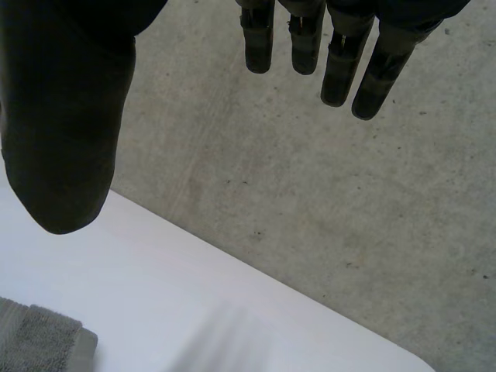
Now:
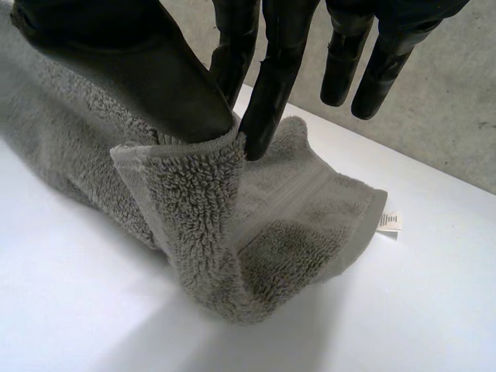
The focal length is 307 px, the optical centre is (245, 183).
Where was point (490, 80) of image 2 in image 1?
[351, 229]
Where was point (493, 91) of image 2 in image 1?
[353, 238]
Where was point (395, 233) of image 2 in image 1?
out of view
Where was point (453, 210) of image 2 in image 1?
[330, 358]
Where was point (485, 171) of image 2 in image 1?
[354, 305]
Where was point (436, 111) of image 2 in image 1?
[313, 251]
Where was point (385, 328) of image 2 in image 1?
out of view
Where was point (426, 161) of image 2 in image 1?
[308, 294]
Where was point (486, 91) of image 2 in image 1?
[348, 238]
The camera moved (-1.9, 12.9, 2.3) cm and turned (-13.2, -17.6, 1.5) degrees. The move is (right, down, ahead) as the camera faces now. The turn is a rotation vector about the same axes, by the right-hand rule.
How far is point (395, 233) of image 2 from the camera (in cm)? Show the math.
In image 1: out of view, so can't triangulate
Depth ≈ 38.0 cm
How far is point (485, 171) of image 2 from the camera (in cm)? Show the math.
In image 1: (354, 305)
Lens distortion: small
With the camera's turn undone = (354, 305) rotated by (13.2, 17.6, -1.5) degrees = (468, 238)
Disparity in y = 238 − 171 = 67 px
Pixels from centre = 238 − 183 = 55 px
Depth = (focal length × move down − pixels from centre × move ahead) / disparity = (307 × 12.9 − 55 × 2.3) / 67 = (3960.3 − 126.5) / 67 = 3833.8 / 67 = 57.2 cm
